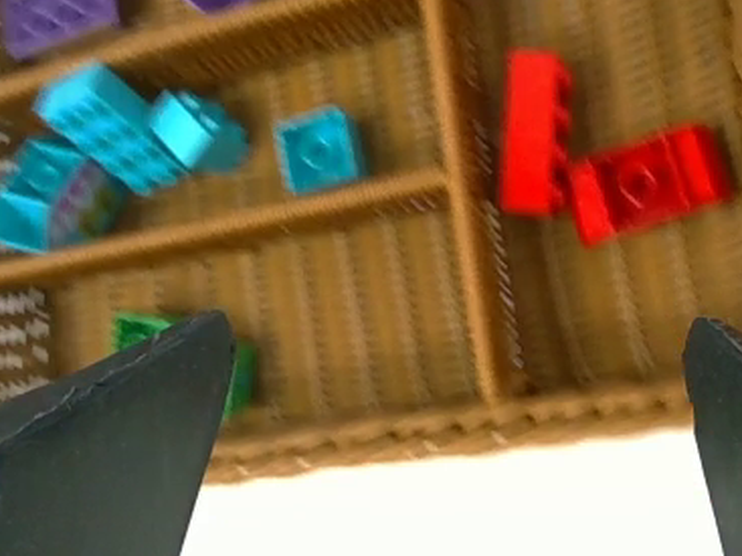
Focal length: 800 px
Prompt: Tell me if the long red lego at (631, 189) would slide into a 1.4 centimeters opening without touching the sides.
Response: no

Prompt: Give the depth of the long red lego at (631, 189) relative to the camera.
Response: 30.9 centimeters

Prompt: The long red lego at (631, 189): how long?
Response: 6.1 centimeters

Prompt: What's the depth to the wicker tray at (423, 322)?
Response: 35.6 centimeters

